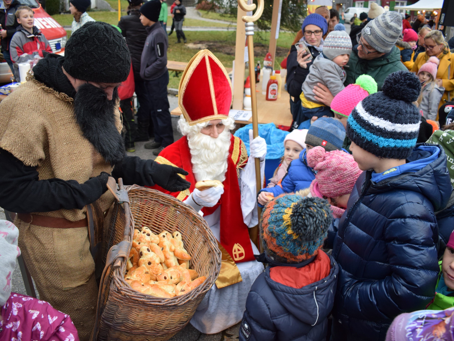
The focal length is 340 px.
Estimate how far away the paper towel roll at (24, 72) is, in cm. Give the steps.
Endpoints: (20, 63), (23, 83)
True span ~ 22.5 cm
Span in pixels = sqrt((23 - 20)**2 + (83 - 63)**2) = 20 px
Distance = focal length * true span / span in pixels = 340 * 22.5 / 20 = 382.5 cm
